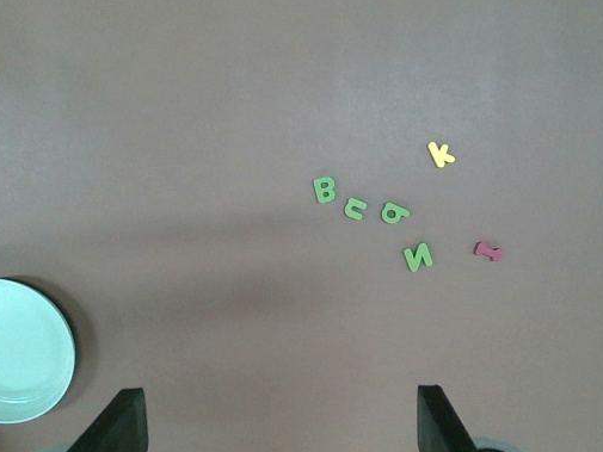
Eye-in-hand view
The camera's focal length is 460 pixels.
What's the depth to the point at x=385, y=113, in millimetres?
563mm.
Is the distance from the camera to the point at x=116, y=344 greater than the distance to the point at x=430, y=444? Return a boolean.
True
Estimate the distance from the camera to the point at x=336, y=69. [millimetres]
559mm.
